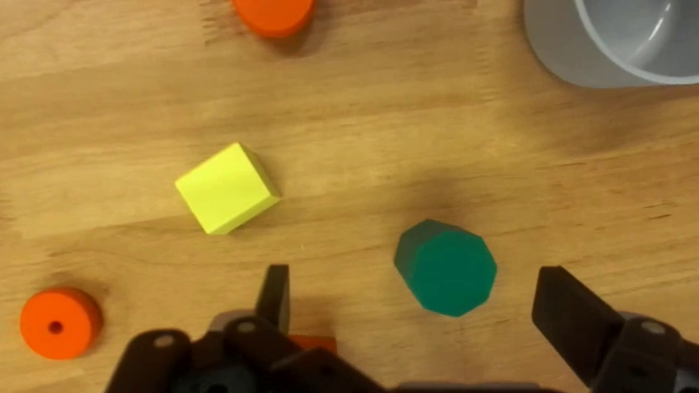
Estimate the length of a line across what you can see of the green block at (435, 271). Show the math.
True span ≈ 3.7 cm
Edge pixels: (409, 288), (484, 242)
Apparent span = √((484 - 409)² + (288 - 242)²) = 88 px
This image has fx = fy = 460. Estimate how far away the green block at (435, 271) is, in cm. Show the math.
Distance = focal length × true span / apparent span = 460 × 3.7 / 88 = 19.3 cm
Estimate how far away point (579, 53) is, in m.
0.18
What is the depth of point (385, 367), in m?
0.25
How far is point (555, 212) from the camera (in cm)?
23.5
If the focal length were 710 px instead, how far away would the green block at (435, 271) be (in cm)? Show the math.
Distance = focal length × true span / apparent span = 710 × 3.7 / 88 = 29.9 cm
